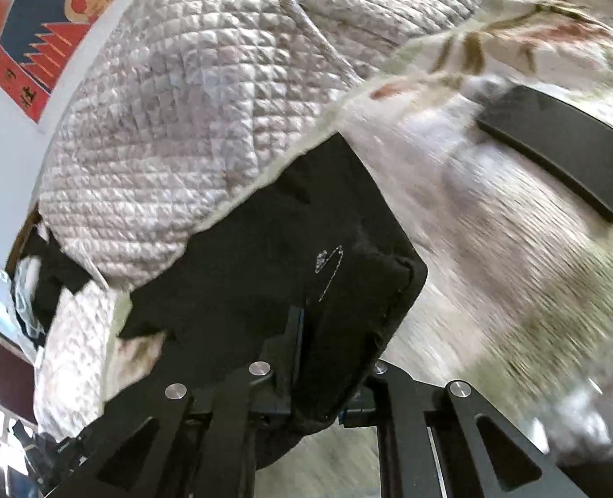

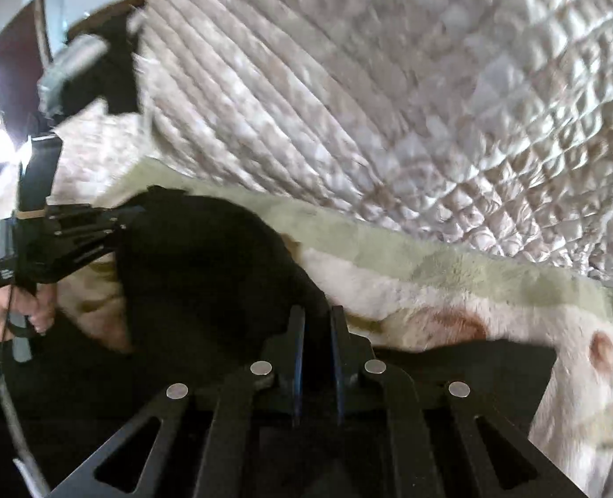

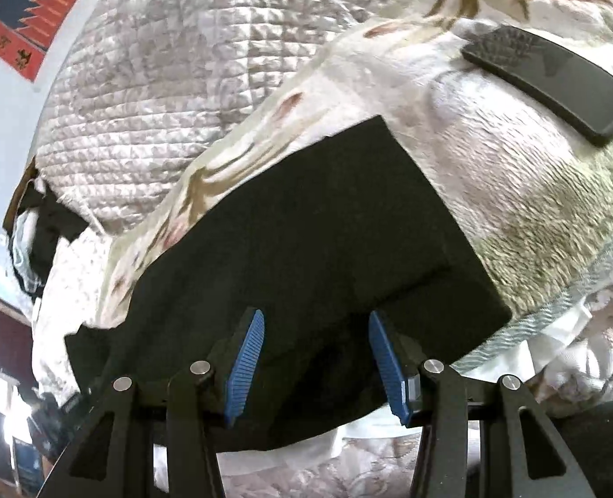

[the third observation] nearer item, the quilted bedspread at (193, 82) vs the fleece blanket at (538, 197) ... fleece blanket
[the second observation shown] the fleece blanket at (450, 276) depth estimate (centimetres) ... 24.9
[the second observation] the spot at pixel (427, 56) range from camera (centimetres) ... 20.3
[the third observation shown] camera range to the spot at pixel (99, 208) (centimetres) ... 56.5
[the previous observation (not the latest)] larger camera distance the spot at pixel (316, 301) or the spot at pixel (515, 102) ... spot at pixel (515, 102)
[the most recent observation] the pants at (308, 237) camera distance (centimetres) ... 18.0
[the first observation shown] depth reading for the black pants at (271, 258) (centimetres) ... 24.9
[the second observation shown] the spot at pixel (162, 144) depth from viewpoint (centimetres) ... 46.9
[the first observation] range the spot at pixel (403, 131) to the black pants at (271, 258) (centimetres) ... 18.7
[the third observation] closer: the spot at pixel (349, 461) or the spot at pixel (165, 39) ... spot at pixel (349, 461)
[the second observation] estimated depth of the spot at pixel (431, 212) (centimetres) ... 30.9
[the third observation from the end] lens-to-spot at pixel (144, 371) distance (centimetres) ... 37.7
